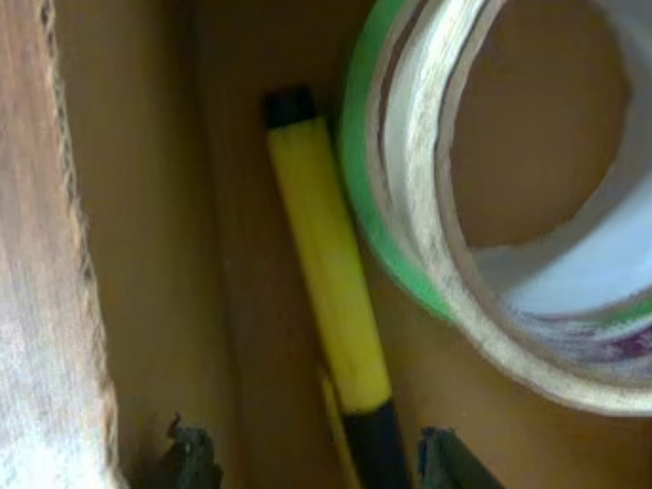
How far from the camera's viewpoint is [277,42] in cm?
15.8

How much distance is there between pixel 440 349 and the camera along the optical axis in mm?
183

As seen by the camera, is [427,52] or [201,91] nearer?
[427,52]

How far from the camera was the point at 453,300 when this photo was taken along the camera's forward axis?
103 millimetres

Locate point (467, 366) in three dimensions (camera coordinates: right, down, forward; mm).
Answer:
(42, 37, 185)

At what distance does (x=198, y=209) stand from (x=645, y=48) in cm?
11.9

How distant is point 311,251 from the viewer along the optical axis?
0.165 metres

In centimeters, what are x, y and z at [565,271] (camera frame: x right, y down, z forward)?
(6.1, 0.7, 15.6)

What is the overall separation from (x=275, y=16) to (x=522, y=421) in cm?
13.9

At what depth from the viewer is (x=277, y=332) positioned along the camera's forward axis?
0.587 feet

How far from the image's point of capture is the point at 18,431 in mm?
182

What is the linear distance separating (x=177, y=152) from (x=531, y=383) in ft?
0.284

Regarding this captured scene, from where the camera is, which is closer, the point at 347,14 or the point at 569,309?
the point at 569,309

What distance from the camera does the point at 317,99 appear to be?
16.2 centimetres

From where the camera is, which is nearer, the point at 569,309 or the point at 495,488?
the point at 495,488

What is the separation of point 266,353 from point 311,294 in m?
0.024

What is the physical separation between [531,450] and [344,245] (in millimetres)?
92

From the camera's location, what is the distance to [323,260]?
0.166 meters

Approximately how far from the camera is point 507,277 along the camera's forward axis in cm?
16.4

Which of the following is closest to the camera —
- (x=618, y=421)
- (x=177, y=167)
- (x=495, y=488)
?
(x=495, y=488)

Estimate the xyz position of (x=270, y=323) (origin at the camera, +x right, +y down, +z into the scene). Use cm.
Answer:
(-1.6, 2.3, 17.8)

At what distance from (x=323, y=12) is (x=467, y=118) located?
0.155 ft

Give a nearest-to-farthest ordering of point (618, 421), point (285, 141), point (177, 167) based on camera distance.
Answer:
point (177, 167) < point (285, 141) < point (618, 421)
